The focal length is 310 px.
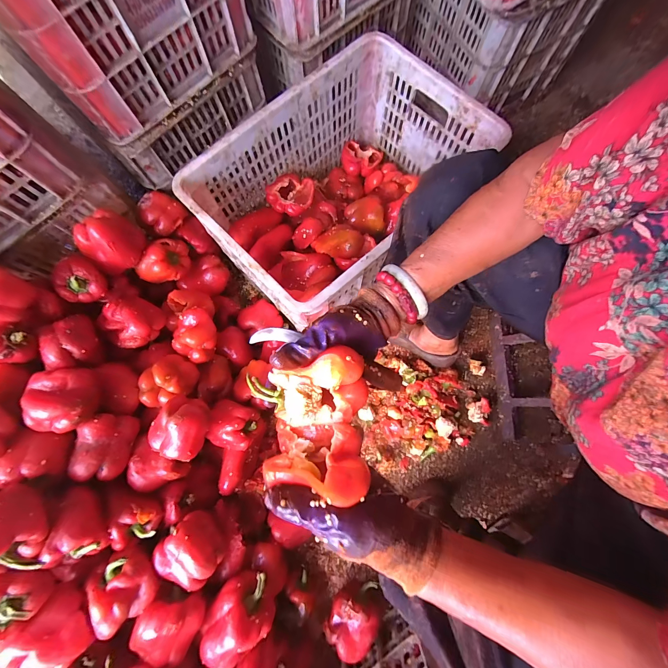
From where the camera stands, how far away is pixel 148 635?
465 millimetres

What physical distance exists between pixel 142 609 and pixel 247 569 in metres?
0.17

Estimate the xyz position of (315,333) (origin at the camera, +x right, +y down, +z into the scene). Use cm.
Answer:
(-1.8, 0.0, 29.9)

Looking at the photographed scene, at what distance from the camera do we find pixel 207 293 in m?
0.73

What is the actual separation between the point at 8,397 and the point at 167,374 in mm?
223

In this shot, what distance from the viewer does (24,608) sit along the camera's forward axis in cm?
41.3

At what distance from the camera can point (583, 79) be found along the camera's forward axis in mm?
998

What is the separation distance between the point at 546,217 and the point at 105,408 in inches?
27.54

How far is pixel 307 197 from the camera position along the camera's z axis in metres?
0.74

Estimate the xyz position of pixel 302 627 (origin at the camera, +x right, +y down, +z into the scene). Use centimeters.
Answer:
(-6.1, 56.0, 58.7)

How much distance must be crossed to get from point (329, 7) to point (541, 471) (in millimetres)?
1073

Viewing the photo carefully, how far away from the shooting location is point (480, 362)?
733 millimetres

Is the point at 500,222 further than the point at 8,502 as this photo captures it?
No

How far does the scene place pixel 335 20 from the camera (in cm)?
62.9

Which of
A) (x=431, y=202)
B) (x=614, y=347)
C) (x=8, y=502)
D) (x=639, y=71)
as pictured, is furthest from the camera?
(x=639, y=71)

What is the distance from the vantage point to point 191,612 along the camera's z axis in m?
0.48

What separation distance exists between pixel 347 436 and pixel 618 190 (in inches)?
11.50

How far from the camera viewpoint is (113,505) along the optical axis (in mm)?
500

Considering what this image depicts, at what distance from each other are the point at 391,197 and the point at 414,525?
2.510 ft

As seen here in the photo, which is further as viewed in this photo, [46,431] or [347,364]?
[46,431]

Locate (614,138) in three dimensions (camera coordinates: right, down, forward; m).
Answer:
(0.199, -0.138, 0.217)

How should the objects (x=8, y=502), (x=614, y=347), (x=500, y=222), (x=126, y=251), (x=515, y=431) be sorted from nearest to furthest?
1. (x=614, y=347)
2. (x=500, y=222)
3. (x=8, y=502)
4. (x=126, y=251)
5. (x=515, y=431)

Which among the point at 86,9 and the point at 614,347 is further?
the point at 86,9
